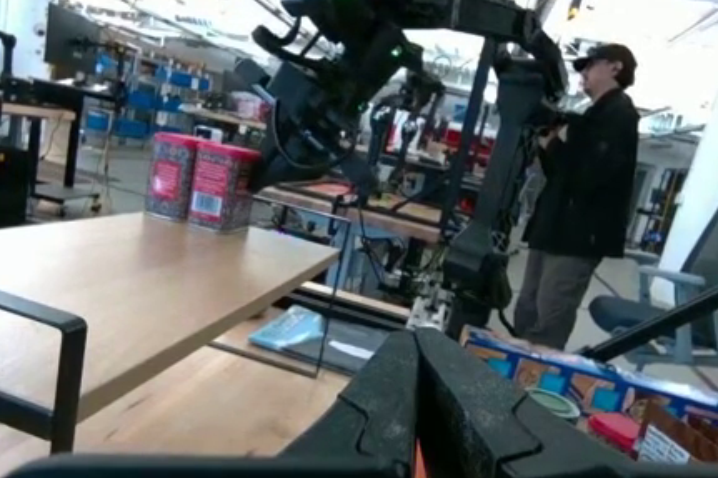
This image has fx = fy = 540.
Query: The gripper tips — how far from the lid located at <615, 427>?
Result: Looks like 16.3 in.
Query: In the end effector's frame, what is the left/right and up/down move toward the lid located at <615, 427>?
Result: You'd move 8.0 in to the right and 9.0 in down.
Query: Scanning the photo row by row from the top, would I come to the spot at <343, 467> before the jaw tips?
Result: No.
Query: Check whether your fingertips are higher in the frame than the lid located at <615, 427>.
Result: Yes.
